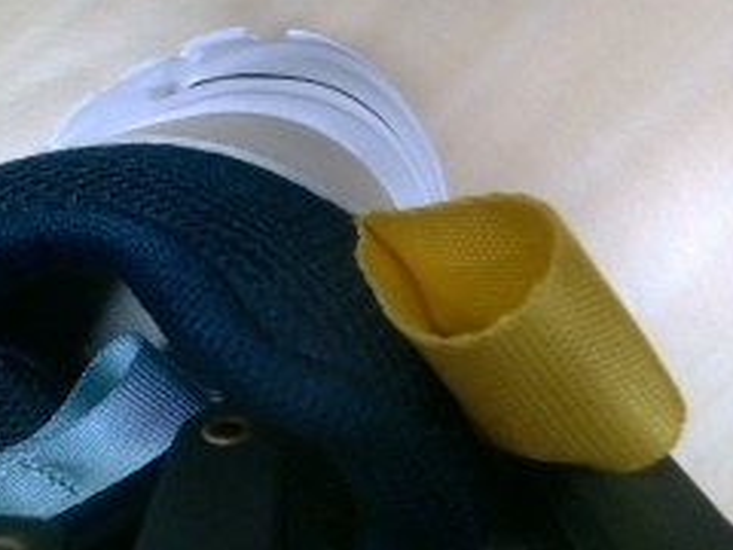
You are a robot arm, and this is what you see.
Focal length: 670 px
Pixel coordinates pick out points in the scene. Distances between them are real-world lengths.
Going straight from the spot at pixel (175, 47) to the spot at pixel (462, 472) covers 12.1 cm.
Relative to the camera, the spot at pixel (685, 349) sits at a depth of 19.0 cm.
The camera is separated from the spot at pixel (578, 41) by 17.2 cm.
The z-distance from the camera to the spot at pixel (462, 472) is 7.6 cm.
